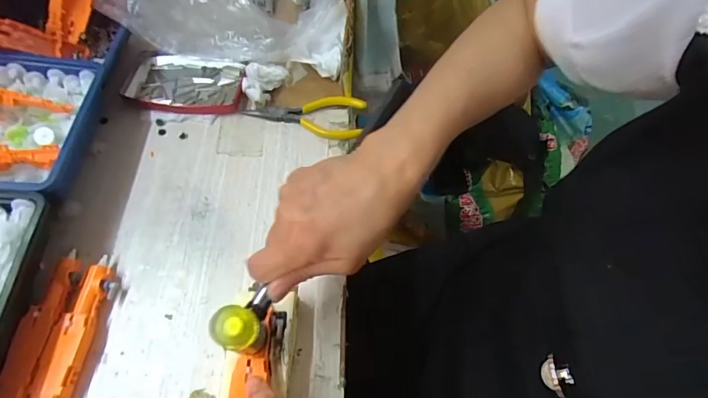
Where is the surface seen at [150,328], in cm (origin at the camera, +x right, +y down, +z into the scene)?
(-15.7, 10.0, 31.8)

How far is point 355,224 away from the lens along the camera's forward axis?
24.6 cm

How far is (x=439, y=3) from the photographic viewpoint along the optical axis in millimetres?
826

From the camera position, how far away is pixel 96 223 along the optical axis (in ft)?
1.250

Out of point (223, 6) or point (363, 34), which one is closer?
point (223, 6)

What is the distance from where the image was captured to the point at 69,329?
0.975ft

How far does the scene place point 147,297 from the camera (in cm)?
33.1

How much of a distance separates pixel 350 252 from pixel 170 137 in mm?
264

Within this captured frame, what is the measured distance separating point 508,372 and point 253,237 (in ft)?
0.768

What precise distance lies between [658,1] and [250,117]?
34.0cm

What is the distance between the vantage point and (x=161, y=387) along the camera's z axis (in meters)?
0.298

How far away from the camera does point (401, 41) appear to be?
86.4 cm

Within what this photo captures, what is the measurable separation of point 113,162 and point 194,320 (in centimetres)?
19.3

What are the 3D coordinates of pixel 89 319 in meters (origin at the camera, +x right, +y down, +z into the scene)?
(-0.196, 0.089, 0.306)

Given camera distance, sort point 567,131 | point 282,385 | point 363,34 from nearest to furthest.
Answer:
point 282,385
point 363,34
point 567,131

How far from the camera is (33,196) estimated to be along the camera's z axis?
311mm

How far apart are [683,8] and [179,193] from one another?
373 mm

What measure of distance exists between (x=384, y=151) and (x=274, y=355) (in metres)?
0.159

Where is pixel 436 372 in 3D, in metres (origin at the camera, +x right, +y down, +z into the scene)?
(0.072, 0.152, 0.361)

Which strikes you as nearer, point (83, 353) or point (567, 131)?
point (83, 353)

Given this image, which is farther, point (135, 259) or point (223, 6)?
point (223, 6)

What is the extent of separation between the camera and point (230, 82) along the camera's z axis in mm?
450

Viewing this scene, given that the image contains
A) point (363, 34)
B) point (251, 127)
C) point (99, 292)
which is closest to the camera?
point (99, 292)
